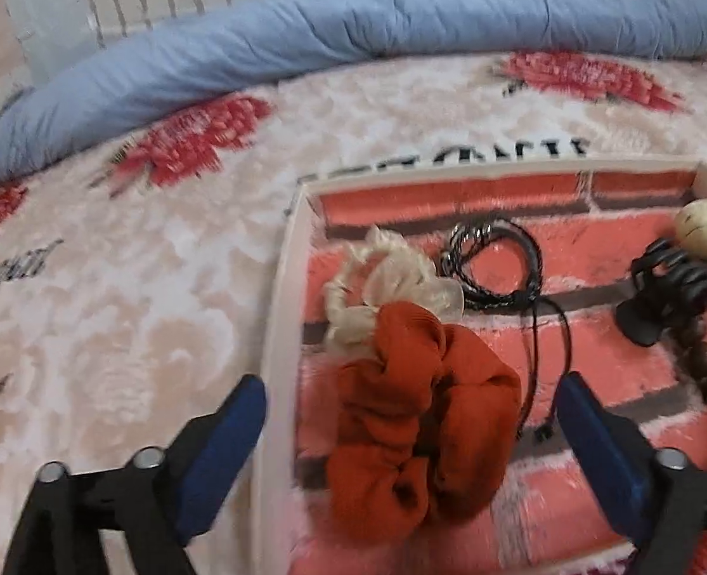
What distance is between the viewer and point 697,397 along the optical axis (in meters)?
0.138

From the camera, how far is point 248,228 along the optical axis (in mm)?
300

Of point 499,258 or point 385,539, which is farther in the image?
point 499,258

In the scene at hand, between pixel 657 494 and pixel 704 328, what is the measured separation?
0.157 m

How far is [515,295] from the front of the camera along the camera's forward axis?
0.199 metres

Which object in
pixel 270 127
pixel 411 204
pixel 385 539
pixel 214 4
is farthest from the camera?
pixel 214 4

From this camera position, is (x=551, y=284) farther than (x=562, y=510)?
Yes

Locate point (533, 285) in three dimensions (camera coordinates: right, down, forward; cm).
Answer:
(10.0, -0.1, 20.2)

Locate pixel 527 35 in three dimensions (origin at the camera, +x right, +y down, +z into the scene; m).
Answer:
(0.266, -0.408, 0.490)

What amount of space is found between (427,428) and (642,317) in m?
0.138

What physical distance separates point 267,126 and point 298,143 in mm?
88

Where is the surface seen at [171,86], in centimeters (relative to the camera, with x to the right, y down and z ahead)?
(-31.3, -32.2, 53.8)

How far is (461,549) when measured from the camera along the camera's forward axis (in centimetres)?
12.7

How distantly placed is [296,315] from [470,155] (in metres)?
0.207

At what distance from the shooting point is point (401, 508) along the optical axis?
0.123m

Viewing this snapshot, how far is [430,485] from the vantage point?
12.8 centimetres

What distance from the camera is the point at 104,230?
0.355 metres

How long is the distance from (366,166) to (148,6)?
966 mm

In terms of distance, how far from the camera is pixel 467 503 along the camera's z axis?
12.1 cm

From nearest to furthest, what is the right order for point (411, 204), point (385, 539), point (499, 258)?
point (385, 539) → point (499, 258) → point (411, 204)

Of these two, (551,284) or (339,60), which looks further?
(339,60)

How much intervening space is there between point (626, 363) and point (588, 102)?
33.2 centimetres

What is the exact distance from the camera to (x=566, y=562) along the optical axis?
0.314ft
